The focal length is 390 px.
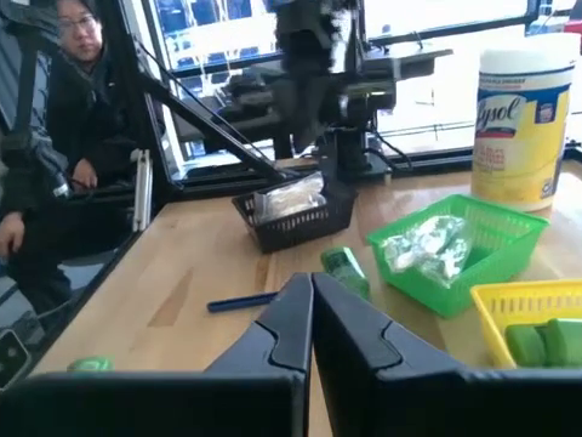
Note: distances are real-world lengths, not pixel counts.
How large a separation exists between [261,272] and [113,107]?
1.206 m

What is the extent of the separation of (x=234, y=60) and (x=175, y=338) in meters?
3.267

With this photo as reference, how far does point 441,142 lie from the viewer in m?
0.787

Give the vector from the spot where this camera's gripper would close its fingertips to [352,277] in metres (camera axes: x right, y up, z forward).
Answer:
(0.058, -0.044, 0.310)

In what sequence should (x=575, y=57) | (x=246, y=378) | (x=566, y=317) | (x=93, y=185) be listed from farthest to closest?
(x=93, y=185) → (x=575, y=57) → (x=566, y=317) → (x=246, y=378)

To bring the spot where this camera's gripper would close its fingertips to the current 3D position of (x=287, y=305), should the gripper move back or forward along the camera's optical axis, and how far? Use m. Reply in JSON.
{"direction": "back", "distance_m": 0.028}

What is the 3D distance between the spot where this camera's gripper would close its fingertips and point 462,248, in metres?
0.307

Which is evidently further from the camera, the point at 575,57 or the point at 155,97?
the point at 155,97

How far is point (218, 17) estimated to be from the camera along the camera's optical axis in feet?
10.455

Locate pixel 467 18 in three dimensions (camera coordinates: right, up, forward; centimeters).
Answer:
(139.0, 157.5, 312.6)

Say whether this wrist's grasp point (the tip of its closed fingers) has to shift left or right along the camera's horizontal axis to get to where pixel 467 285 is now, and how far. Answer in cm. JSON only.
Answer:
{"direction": "right", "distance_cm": 15.4}

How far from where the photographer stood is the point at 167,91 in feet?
2.185

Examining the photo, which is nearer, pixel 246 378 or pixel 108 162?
pixel 246 378

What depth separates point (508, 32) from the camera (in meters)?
3.135

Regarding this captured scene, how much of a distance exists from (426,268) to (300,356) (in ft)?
0.993

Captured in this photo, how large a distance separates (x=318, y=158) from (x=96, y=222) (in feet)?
1.583

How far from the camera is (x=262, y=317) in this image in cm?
7.6

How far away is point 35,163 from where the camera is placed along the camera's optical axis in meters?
0.735

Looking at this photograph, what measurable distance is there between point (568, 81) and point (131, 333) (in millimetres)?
577

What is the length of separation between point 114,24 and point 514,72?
1.907 feet

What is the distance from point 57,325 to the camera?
0.440 m

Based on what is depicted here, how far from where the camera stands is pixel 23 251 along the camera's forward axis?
4.182ft

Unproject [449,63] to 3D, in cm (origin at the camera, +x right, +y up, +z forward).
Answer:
(45.2, 44.3, 113.4)

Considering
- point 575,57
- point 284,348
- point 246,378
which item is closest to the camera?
point 246,378

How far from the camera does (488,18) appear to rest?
10.214 feet

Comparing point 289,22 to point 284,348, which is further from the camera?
point 289,22

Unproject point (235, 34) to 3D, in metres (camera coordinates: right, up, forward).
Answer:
(-0.458, 1.518, 3.222)
